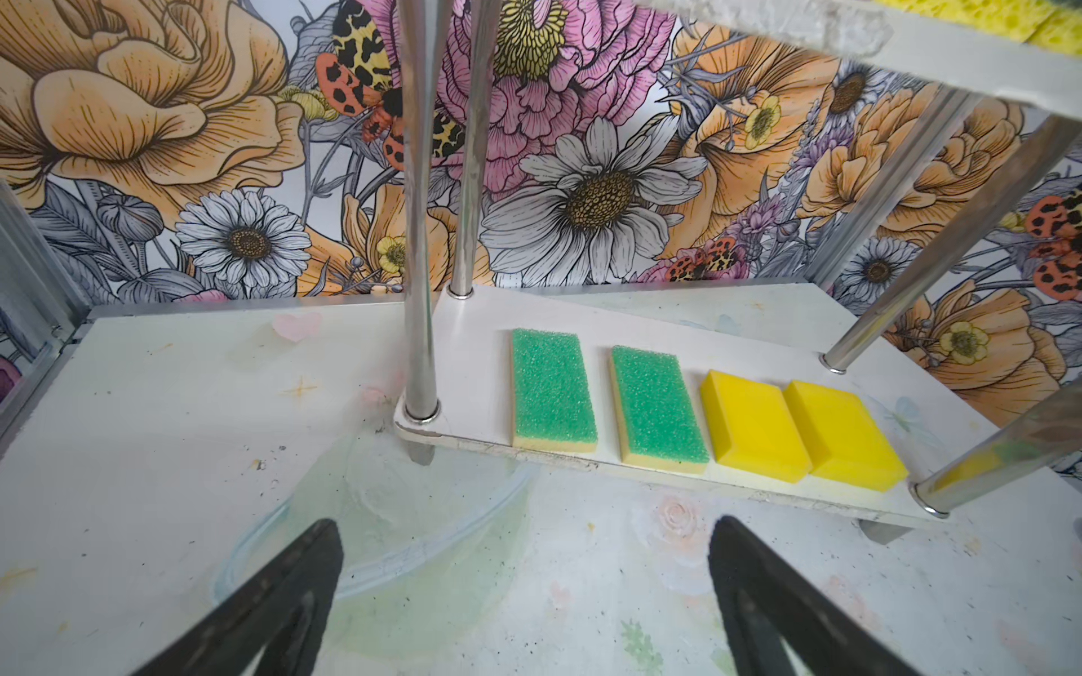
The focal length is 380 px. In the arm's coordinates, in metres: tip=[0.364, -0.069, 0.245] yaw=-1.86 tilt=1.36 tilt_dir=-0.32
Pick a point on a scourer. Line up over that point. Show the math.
Scourer: at (554, 409)
Going straight down, the gripper lands: below the picture
Offset right in the picture: about 0.048 m
Offset up in the picture: about 0.161 m
Picture right, in the arm's axes = (cos(yaw), sin(yaw)) = (cos(-1.86), sin(-1.86)) = (-0.285, -0.958)
Picture up, in the arm's axes = (-sin(yaw), cos(yaw)) = (0.958, -0.285)
Move = offset right * picture right + offset up * picture up = 0.048 * (-0.285, -0.958) + 0.161 * (0.958, -0.285) = (0.141, -0.092) m
Goal = tip + move = (0.364, -0.069) + (0.141, -0.092) = (0.505, -0.161) m
Length of the move = sqrt(0.141^2 + (-0.092)^2) = 0.168 m
Lined up before moving (within 0.02 m)? 0.168 >= 0.02, so no
